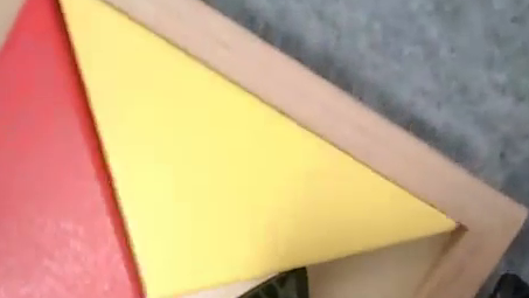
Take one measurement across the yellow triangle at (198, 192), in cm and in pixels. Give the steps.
Actual size: about 4.8 cm
Edges: (143, 282), (257, 98)
Apparent size = sqrt((257 - 143)^2 + (282 - 98)^2) = 216 px
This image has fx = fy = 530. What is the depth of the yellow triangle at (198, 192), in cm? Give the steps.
Distance = focal length * actual size / apparent size = 530 * 4.8 / 216 = 11.8 cm
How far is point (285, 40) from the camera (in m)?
0.120
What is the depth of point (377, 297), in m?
0.126
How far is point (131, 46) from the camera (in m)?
0.110
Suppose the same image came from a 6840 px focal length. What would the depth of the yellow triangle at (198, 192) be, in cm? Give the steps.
Distance = focal length * actual size / apparent size = 6840 * 4.8 / 216 = 152.0 cm
